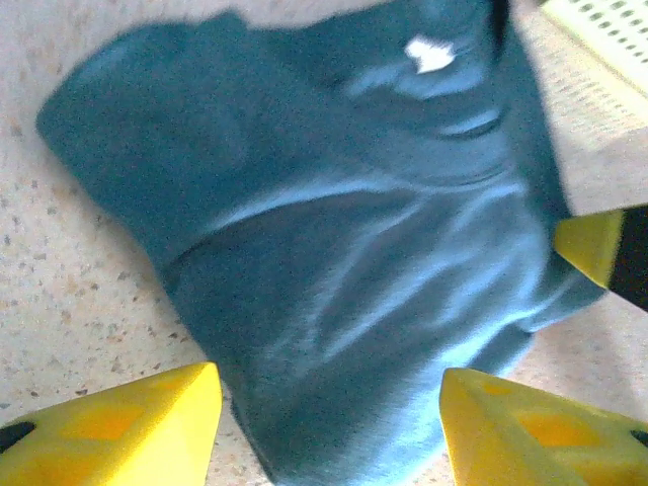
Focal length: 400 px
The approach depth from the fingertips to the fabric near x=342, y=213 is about 6.6 cm.
